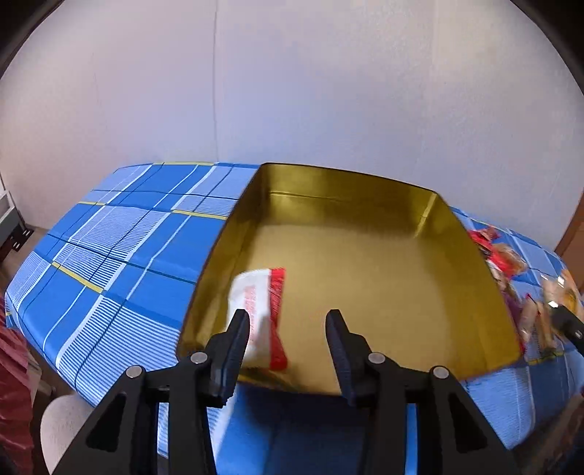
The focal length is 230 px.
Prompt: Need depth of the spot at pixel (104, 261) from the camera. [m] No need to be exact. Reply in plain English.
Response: The estimated depth of the spot at pixel (104, 261) from the camera is 0.22 m.

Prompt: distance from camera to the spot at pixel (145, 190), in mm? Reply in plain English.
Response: The spot at pixel (145, 190) is at a depth of 341 mm.

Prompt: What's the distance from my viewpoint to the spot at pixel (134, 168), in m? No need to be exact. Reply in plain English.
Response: The spot at pixel (134, 168) lies at roughly 0.42 m from the camera.

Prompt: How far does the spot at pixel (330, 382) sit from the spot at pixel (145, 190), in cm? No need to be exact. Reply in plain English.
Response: Straight-line distance, the spot at pixel (145, 190) to the spot at pixel (330, 382): 41 cm.

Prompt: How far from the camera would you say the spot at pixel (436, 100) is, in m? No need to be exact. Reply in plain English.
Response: The spot at pixel (436, 100) has a depth from the camera of 0.27 m.

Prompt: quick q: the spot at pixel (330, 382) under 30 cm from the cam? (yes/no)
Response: yes

